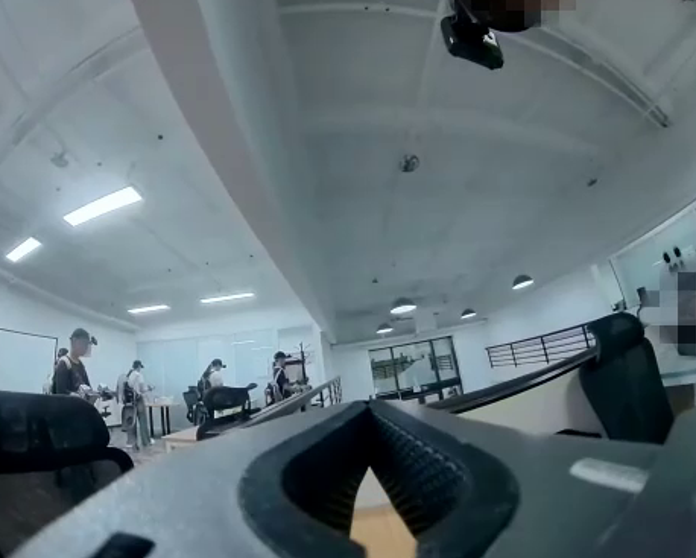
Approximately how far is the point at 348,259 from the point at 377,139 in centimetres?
285.7

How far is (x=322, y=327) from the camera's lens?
4.750 metres

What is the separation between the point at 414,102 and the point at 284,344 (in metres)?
5.079

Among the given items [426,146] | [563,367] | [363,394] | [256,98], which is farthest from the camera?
[363,394]

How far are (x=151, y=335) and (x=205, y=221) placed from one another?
162.26 inches

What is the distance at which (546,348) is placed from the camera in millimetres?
4615

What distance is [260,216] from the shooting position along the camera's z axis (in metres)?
1.383

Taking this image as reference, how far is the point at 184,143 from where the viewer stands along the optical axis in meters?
2.095

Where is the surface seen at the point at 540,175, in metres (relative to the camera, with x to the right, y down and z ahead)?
(3.242, -1.818, 2.992)

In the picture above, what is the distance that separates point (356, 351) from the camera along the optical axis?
7.154 metres

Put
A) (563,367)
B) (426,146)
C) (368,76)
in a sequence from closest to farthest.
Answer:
1. (563,367)
2. (368,76)
3. (426,146)

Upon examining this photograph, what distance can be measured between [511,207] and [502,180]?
38.04 inches

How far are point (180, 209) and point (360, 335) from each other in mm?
5688

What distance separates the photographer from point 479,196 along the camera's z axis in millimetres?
3537

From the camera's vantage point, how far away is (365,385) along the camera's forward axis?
265.25 inches

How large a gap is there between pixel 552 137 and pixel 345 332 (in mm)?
6729

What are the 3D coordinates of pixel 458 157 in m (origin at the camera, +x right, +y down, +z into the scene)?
(1.503, -1.709, 2.776)

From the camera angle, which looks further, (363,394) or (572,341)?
(363,394)

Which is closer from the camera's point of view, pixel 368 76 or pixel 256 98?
pixel 256 98

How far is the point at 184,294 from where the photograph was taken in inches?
209.75

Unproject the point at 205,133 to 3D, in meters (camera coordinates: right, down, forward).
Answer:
(-0.606, -0.622, 0.804)

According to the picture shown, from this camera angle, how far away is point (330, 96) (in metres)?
1.956
